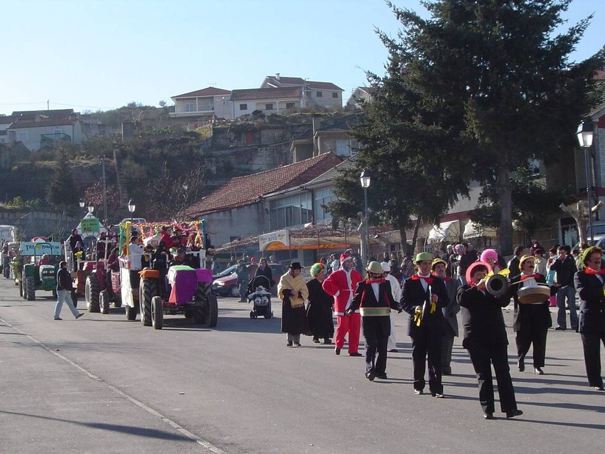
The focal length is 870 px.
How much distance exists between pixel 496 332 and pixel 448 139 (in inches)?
932

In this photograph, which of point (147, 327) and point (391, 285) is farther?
point (147, 327)

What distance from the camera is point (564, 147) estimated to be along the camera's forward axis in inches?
1311

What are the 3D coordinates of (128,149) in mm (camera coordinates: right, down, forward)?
(-15793, -7082, 79097)

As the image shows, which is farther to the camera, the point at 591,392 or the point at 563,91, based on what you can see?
the point at 563,91

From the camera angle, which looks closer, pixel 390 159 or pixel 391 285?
pixel 391 285

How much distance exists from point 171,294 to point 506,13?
17971mm

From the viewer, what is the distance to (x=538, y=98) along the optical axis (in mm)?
32044

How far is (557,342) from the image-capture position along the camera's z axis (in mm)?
16208

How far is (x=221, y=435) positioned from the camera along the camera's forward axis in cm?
868

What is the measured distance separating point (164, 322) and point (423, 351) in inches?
520

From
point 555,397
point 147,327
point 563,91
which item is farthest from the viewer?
point 563,91

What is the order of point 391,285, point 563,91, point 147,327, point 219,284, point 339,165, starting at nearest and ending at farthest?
point 391,285, point 147,327, point 563,91, point 219,284, point 339,165

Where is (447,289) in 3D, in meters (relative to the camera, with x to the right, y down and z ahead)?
(1.97, 0.84, 11.75)

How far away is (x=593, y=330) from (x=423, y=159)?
22.2 m

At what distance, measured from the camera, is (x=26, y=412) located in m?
10.2

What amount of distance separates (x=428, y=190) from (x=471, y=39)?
6.74 m

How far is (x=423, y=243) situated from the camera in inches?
1765

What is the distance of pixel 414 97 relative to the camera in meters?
34.5

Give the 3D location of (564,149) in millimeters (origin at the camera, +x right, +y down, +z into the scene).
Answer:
(10246, -3043, 33947)

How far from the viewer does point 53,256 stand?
122ft

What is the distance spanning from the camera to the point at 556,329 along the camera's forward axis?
18.3 m

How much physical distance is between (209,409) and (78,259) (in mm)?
22220
